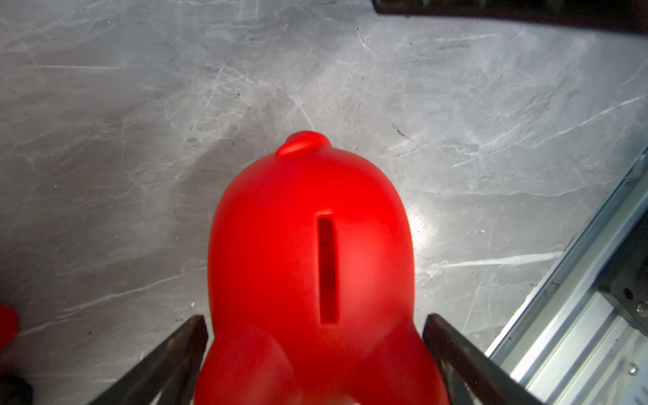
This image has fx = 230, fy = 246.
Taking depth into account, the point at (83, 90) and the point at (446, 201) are 0.281 meters apart.
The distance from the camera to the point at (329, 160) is 0.092 meters.
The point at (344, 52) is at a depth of 0.177 meters.
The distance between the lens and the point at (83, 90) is 0.160 meters.
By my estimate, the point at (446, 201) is 0.185 meters from the camera.
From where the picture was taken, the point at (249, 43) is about 0.171 meters away.
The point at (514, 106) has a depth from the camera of 0.190 meters.
